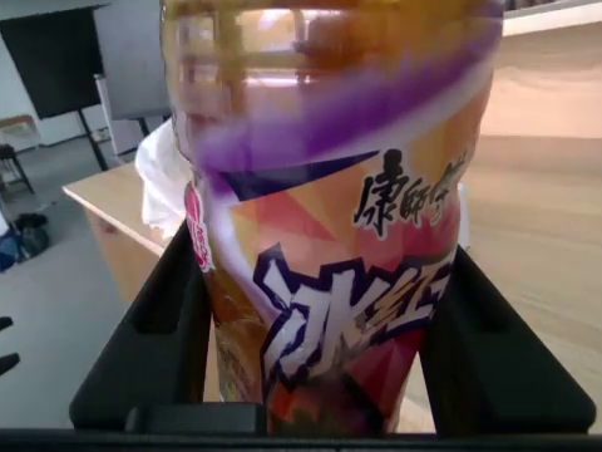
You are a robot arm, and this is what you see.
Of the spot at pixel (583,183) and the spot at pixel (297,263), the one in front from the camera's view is the spot at pixel (297,263).
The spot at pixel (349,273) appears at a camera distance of 7 cm.
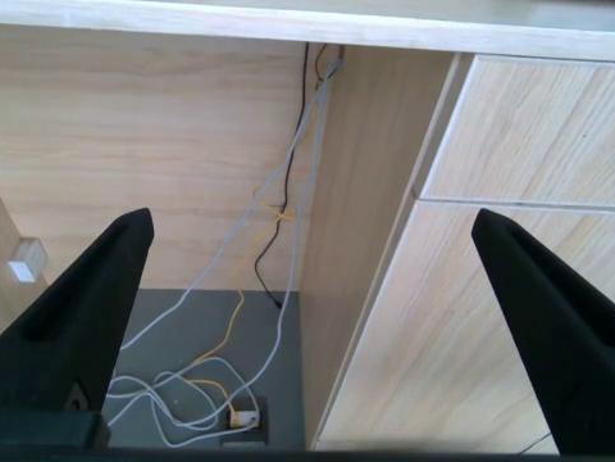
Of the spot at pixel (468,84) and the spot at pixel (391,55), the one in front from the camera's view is the spot at pixel (468,84).
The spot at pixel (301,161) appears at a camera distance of 94 cm.
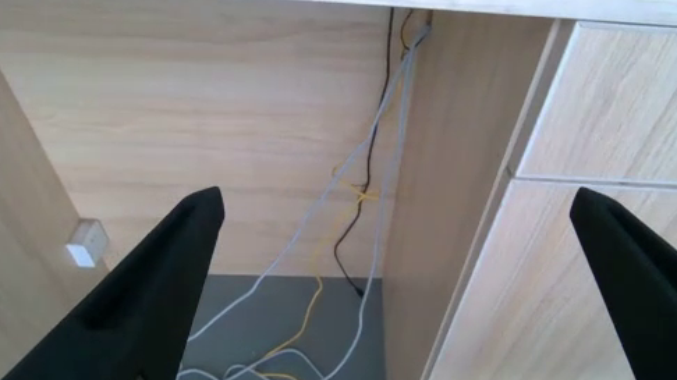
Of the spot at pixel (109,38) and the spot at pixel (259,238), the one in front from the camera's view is the spot at pixel (109,38).
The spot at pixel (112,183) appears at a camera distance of 108 cm.
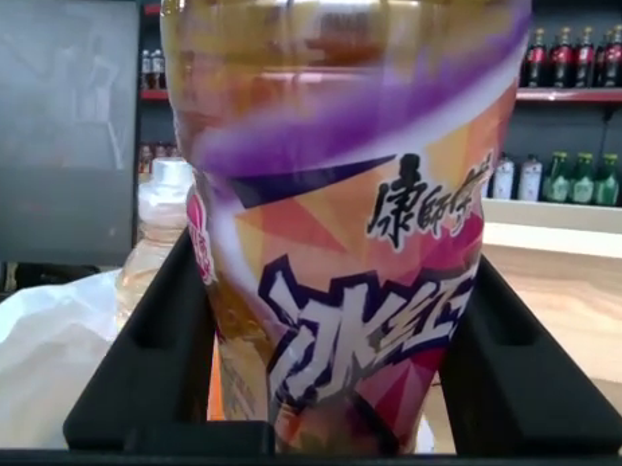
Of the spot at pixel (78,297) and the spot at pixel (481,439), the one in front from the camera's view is the spot at pixel (481,439).
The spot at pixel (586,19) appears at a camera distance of 154 cm.
